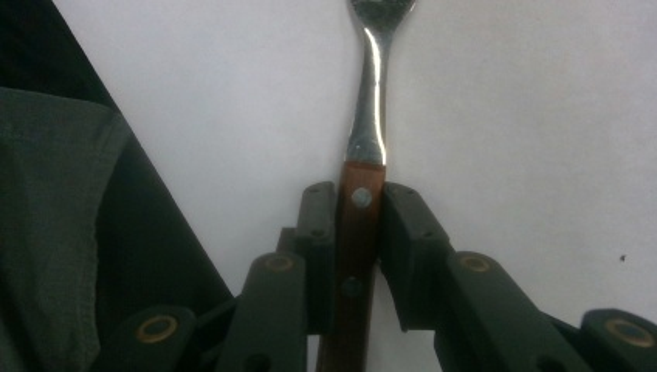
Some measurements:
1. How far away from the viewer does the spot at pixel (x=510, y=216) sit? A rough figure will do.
11 cm
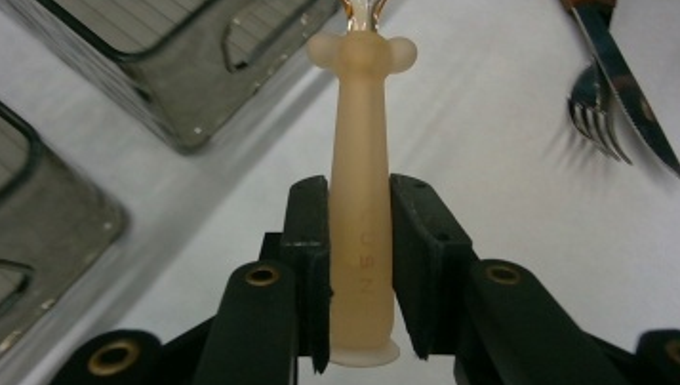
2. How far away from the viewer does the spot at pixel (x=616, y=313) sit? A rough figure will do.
19 cm
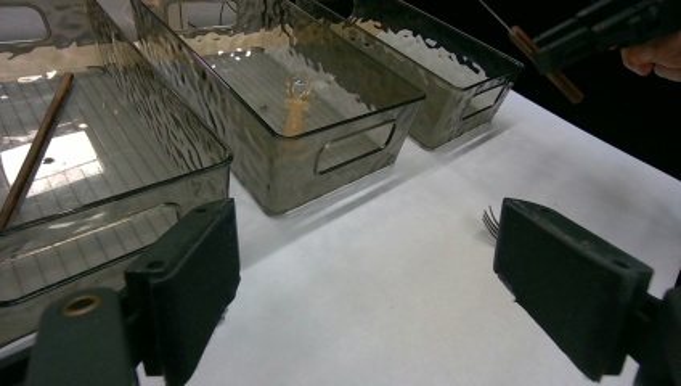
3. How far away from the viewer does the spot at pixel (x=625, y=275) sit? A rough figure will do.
6 cm
